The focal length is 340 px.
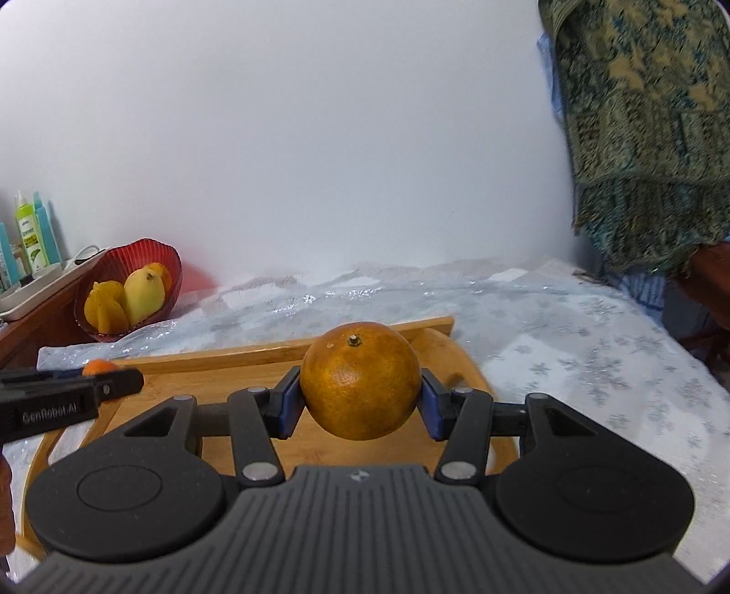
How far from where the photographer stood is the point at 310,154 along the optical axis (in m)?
0.530

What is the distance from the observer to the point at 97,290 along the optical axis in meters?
0.377

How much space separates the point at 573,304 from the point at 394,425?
334 mm

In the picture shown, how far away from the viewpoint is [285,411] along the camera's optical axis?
10.4 cm

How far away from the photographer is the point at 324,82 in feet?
1.559

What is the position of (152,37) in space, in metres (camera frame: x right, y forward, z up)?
(-0.402, 0.417, 0.489)

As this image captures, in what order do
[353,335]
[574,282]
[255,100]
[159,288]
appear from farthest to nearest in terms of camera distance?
[255,100], [159,288], [574,282], [353,335]

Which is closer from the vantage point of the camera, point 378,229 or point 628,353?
point 628,353

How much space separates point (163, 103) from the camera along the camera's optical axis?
48.3cm

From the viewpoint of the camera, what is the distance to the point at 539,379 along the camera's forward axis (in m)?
0.247

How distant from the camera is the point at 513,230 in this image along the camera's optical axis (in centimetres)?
57.0

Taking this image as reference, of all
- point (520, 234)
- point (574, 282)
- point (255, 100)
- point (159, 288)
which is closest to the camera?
point (574, 282)

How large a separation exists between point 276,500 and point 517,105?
24.32 inches

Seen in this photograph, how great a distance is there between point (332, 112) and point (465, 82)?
226 millimetres

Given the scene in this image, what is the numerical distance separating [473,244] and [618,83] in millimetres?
391

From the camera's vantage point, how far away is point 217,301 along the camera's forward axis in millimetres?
526

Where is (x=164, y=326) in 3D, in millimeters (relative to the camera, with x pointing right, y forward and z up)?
(-269, 406, -46)

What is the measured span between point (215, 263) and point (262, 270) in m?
0.099

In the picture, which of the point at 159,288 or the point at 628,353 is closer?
the point at 628,353

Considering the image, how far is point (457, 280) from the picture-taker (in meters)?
0.450

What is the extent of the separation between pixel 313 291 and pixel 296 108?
0.303 metres

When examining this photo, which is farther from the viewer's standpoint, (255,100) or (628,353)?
(255,100)

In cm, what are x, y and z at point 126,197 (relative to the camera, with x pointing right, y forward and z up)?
(-48.7, 56.0, 19.7)
